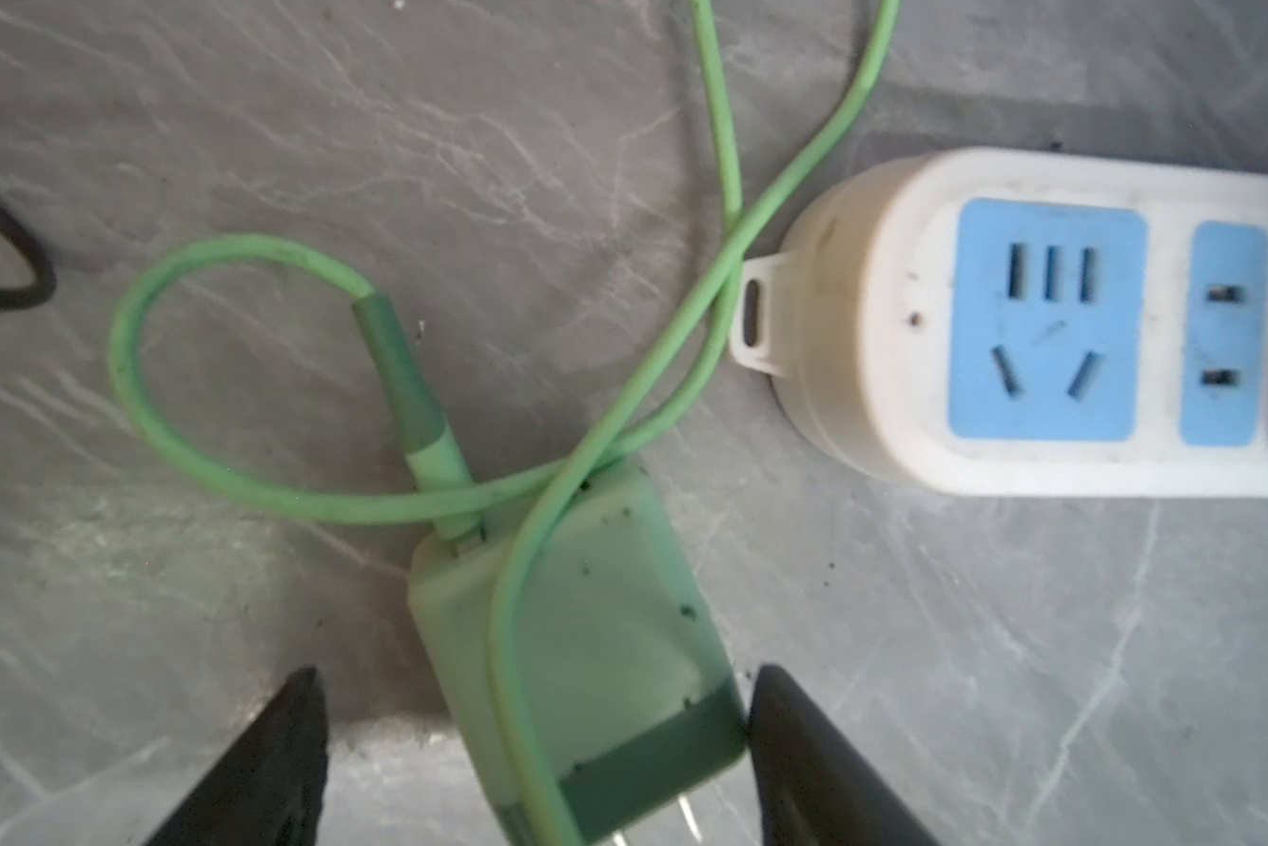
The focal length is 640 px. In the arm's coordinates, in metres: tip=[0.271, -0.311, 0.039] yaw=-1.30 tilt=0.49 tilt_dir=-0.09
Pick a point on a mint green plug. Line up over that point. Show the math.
Mint green plug: at (568, 649)
Spot straight below the gripper: (544, 701)
Error right in the image ≈ 0.003 m
Error up in the image ≈ 0.008 m
Image right, in the arm's axes = (cos(yaw), sin(yaw)) = (cos(-1.30), sin(-1.30)) = (0.267, -0.964)
Image up, in the arm's axes = (-sin(yaw), cos(yaw)) = (0.964, 0.267)
Move = error right · image right + error up · image up = 0.003 · (0.267, -0.964) + 0.008 · (0.964, 0.267) = (0.009, -0.001) m
Goal = tip + move = (0.271, -0.311) + (0.009, -0.001) = (0.280, -0.312) m
Length of the move = √(0.009² + (-0.001)²) = 0.009 m
Lined up before the move (within 0.02 m)? 0.009 < 0.02, so yes
